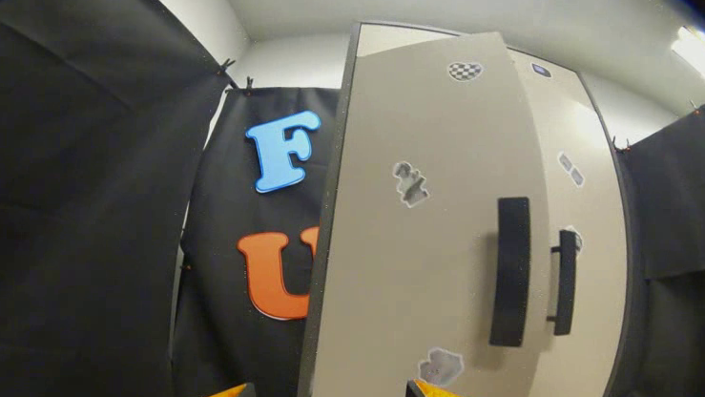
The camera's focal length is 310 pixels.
- Which is the far one, the spot at pixel (275, 336) or the spot at pixel (190, 211)?
= spot at pixel (190, 211)
- From the camera, how far is the spot at pixel (91, 254) (millimetres)? A rough figure will do.
= 474
- Estimate the real-world distance between the spot at pixel (320, 132) and the spot at pixel (151, 327). Measure in millimetres. A rough figure will do.
= 818
- Tell me how far into the scene the spot at pixel (94, 198) sits, measured from the camera. Measure in millimetres. A rough figure will do.
= 510
- Distance, the spot at pixel (190, 211) to the spot at pixel (91, 254) (millimetres)? A rough figure will do.
= 365
